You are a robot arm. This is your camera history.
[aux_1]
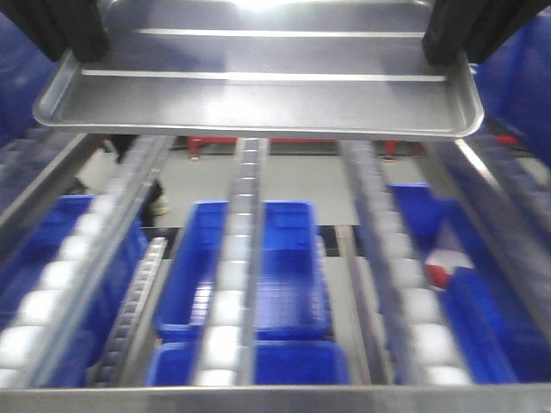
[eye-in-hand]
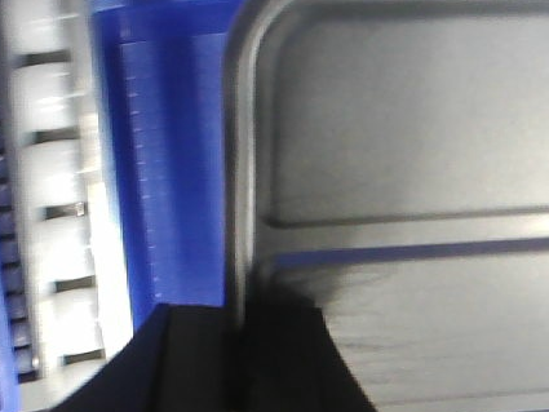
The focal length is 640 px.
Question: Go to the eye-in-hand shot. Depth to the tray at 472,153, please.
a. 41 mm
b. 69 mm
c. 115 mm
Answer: c.

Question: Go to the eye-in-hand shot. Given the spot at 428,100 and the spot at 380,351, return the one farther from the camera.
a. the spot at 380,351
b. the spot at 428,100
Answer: a.

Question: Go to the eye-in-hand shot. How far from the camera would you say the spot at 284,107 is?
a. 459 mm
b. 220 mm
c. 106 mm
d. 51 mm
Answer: c.

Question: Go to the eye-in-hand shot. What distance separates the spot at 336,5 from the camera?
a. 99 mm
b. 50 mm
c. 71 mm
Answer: a.

